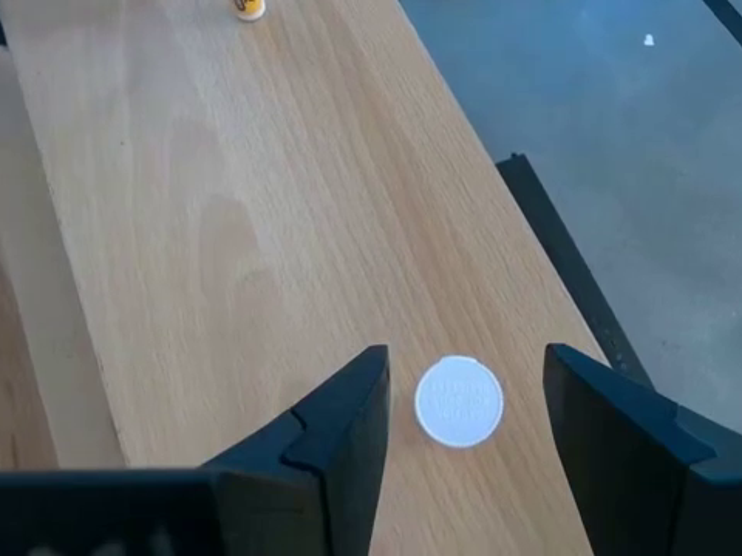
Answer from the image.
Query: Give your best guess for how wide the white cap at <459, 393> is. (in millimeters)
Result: Just about 25 millimeters.
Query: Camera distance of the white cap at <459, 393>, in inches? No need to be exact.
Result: Estimated at 6 inches.
